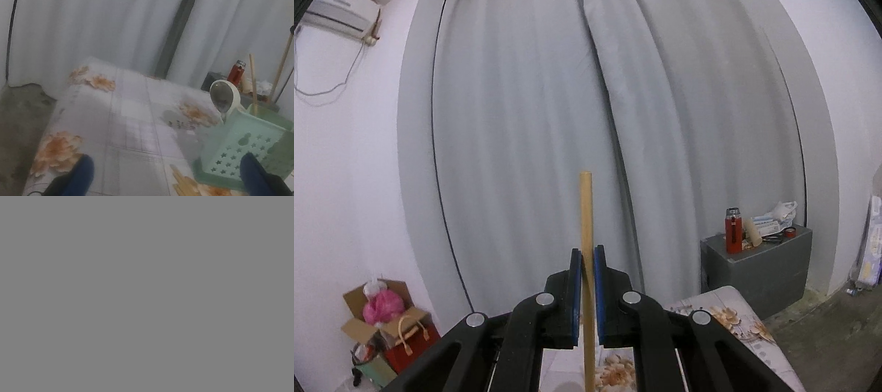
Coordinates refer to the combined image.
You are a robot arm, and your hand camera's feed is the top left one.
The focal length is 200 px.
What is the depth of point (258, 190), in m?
0.087
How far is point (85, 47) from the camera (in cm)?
103.6
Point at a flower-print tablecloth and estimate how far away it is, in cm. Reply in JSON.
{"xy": [134, 131], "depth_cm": 37.7}
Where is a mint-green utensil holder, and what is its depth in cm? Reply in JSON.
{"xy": [251, 144], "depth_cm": 27.9}
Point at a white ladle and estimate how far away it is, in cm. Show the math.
Location: (226, 98)
Edge pixels: (213, 103), (238, 91)
Span in pixels = √((238 − 213)² + (103 − 91)²) = 28 px
Actual span ≈ 4.4 cm
Depth = focal length × actual span / span in pixels = 200 × 4.4 / 28 = 31.4 cm
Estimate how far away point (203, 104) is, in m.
0.633
